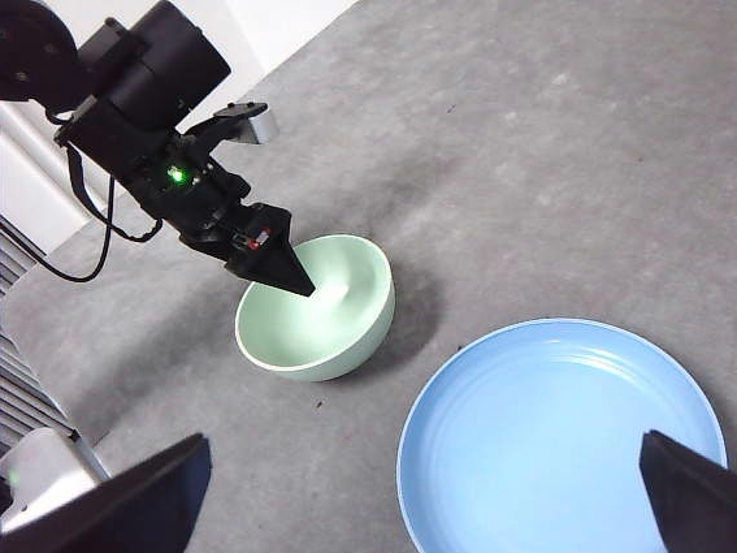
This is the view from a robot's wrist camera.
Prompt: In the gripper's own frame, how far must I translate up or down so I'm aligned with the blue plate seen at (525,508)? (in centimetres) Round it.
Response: Go 18 cm down.

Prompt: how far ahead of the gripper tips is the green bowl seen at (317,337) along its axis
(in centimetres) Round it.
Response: About 36 cm.

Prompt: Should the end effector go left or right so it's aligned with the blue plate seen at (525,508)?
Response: I'm going with right.

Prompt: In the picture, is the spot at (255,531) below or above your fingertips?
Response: The spot at (255,531) appears below the fingertips in the picture.

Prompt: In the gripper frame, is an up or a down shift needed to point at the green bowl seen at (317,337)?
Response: Shift down.

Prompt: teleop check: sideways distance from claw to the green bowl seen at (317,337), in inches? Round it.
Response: 4 in left, more or less.

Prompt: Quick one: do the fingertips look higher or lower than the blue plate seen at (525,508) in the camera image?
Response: The fingertips are higher in the camera image.

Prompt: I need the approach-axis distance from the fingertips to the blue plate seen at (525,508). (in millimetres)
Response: The blue plate seen at (525,508): 193 mm.

